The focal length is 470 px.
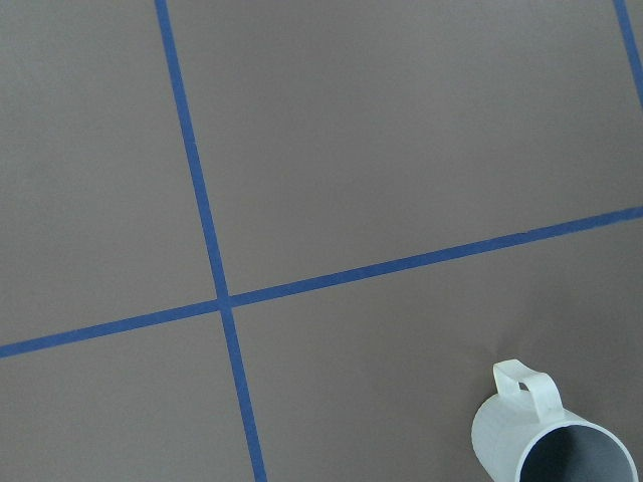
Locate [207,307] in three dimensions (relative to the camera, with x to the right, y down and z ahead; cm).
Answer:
(-9.8, 5.5, 40.0)

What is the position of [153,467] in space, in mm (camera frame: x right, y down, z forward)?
(-142, 188, 392)

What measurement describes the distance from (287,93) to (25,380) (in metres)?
0.333

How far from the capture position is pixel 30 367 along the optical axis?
39.6 centimetres

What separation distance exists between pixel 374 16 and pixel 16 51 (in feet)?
1.044

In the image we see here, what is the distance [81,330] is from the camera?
1.306 ft

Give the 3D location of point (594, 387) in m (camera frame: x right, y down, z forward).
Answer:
(0.233, 0.123, 0.398)

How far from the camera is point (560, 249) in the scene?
0.404 meters

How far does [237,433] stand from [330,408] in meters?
0.081

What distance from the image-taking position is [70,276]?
1.314ft

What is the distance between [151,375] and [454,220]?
0.291 m

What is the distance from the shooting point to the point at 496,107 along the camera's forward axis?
16.16 inches

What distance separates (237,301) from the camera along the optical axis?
400mm

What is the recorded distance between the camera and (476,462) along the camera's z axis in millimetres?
394

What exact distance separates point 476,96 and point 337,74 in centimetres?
12.4

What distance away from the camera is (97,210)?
0.404 m

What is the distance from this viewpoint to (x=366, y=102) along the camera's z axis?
41.0 cm

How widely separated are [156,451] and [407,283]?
25.5 cm
